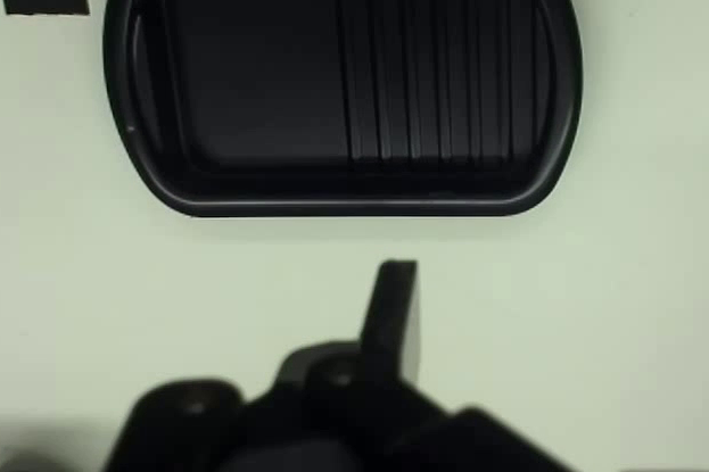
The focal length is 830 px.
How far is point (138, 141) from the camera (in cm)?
46.8
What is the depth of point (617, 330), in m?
0.509
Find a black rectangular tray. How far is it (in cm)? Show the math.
Pixel: (345, 65)
Opposite edges: (106, 73), (580, 71)
Span in pixels = sqrt((580 - 106)**2 + (73 - 71)**2) = 474 px
True span ~ 25.7 cm
Distance from the camera = focal length * true span / span in pixels = 830 * 25.7 / 474 = 45.0 cm
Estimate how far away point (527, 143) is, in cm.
47.1
